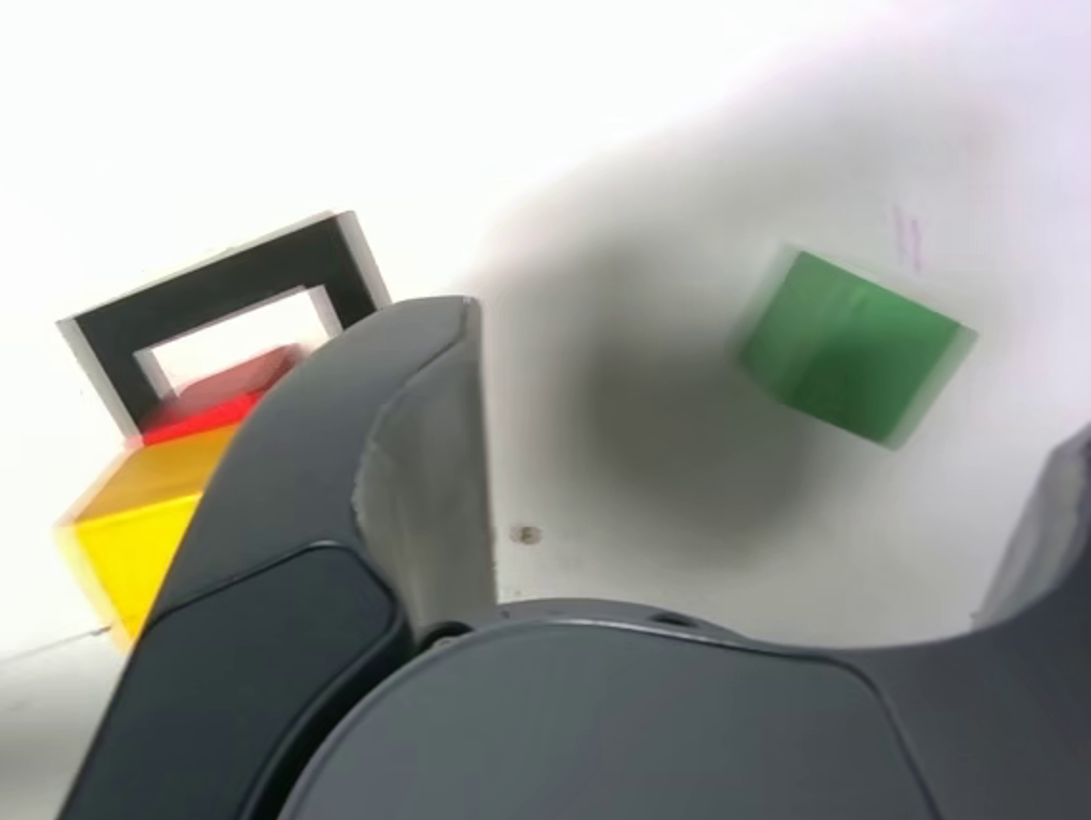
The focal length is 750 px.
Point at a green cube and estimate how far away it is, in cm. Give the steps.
Pixel: (843, 349)
Opposite edges: (821, 418), (883, 288)
Span in the image = √((883 - 821)² + (418 - 288)²) = 144 px
Actual span ≈ 3.9 cm
Distance from the camera = focal length × actual span / span in the image = 750 × 3.9 / 144 = 20.3 cm
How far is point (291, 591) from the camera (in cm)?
7.0
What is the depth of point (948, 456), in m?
0.262
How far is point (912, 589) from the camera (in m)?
0.281
